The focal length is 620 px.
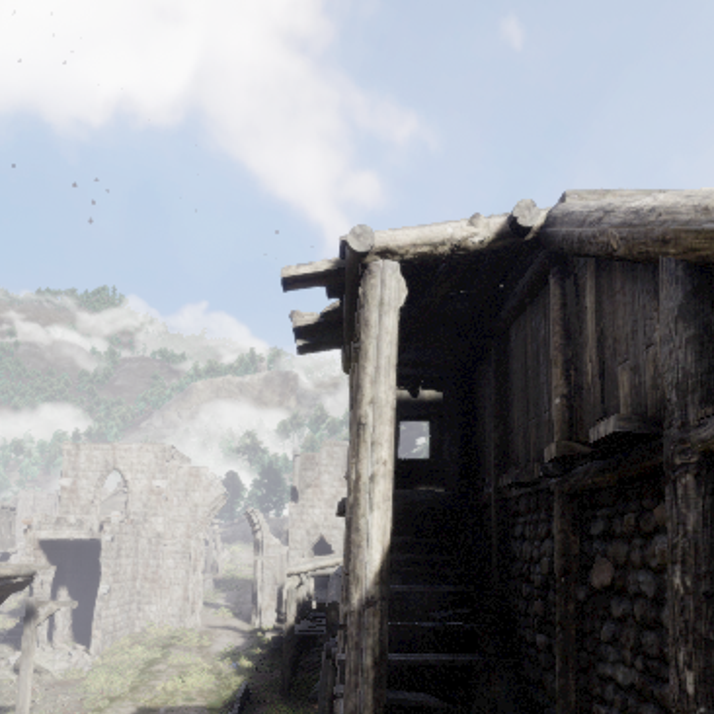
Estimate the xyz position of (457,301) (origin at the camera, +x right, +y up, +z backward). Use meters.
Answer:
(1.51, 0.76, -9.56)

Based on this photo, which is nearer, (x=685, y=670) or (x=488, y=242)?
(x=685, y=670)

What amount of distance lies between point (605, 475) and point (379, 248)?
11.6 feet

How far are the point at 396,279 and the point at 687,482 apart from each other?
404 centimetres

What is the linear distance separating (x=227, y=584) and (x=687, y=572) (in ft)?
160

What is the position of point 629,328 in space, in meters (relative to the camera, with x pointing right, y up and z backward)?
(2.35, 0.21, -5.44)

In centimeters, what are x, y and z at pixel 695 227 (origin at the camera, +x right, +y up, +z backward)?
(222, 82, -424)

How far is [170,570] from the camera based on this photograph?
34.8 m

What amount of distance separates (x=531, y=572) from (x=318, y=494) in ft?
99.0

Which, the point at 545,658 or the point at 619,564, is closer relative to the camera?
the point at 619,564

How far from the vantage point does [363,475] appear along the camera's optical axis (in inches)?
254

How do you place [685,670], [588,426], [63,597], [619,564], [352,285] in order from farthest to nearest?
[63,597]
[352,285]
[588,426]
[619,564]
[685,670]

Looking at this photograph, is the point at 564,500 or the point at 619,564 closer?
the point at 619,564

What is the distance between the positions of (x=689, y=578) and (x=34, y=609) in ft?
64.9

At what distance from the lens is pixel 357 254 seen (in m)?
7.21

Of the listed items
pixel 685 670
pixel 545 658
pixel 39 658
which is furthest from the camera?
pixel 39 658

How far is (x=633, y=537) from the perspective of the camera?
4.90 meters

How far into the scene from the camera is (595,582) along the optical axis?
535 centimetres

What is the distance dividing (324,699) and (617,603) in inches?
370

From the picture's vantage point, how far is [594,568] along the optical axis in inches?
215

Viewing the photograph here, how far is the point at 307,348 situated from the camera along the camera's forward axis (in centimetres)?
1094

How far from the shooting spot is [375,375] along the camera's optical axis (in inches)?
267

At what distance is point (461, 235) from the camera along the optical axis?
7.36 m
